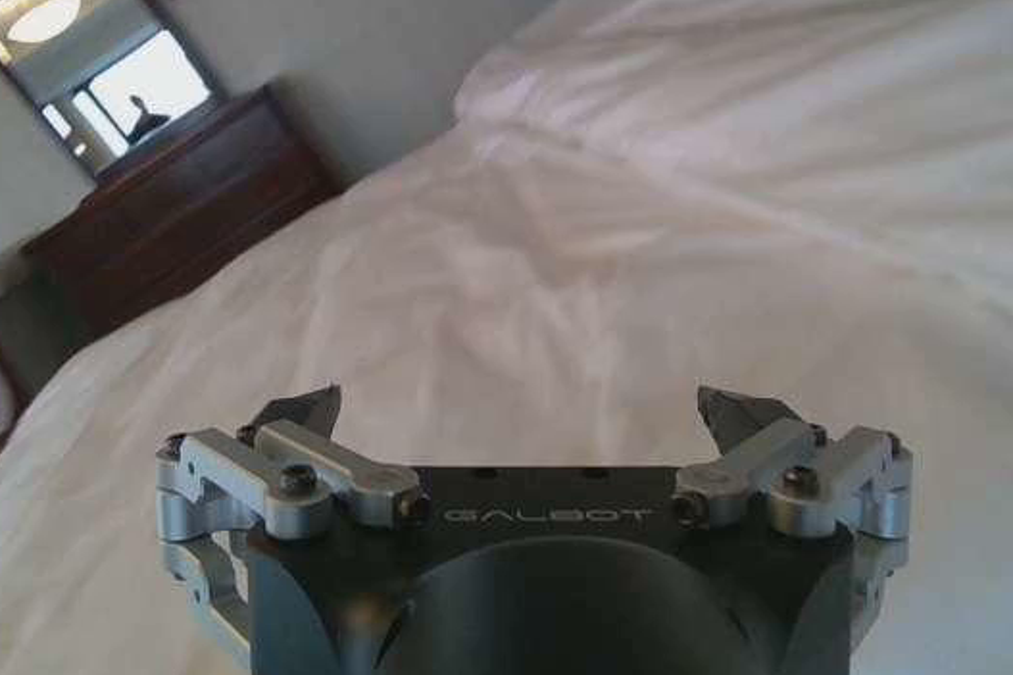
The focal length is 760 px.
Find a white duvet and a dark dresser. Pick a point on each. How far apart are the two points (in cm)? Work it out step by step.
White duvet: pixel (798, 174), depth ≈ 48.0 cm
Dark dresser: pixel (162, 227), depth ≈ 292.3 cm
Gap in the image plane ≈ 145.7 cm
Depth gap = 292.3 − 48.0 = 244.3 cm
Distance = √(gap in the image plane² + depth gap²) = √(145.7² + 244.3²) = 284.4 cm
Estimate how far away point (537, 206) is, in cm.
80.5
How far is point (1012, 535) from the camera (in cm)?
26.2
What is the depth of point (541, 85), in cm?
101.5
